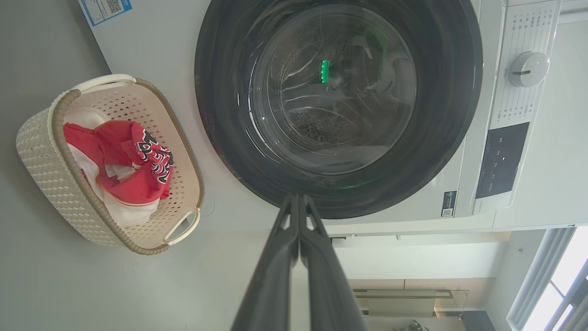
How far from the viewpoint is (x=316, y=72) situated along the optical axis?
0.421 m

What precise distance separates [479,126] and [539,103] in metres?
0.090

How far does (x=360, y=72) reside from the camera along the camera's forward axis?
0.405m

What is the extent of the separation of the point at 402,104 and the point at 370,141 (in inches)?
3.33

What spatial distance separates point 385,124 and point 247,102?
25.5 cm

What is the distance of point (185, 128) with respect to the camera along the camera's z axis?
0.466 m

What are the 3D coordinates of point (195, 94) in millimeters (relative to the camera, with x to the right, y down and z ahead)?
(-189, -130, 429)

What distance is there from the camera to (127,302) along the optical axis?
43.8 centimetres

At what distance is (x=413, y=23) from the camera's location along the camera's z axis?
332 millimetres

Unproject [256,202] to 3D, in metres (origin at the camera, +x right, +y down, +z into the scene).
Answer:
(-0.087, 0.093, 0.520)

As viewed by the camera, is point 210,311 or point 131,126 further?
point 210,311

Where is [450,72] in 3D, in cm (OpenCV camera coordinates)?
(23.0, -13.3, 33.1)

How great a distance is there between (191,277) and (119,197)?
0.369 meters

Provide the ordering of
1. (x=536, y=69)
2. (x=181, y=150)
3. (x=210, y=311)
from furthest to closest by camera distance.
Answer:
(x=210, y=311)
(x=181, y=150)
(x=536, y=69)

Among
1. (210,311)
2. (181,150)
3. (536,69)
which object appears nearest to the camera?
(536,69)

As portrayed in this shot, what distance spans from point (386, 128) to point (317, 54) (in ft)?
0.601

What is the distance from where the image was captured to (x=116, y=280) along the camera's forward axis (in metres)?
0.424

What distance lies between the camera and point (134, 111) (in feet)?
1.404

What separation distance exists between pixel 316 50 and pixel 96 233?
468 mm

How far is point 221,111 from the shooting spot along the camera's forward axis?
404mm

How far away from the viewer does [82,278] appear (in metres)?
0.366

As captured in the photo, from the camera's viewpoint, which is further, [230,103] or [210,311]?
[210,311]

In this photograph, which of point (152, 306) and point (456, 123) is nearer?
point (456, 123)
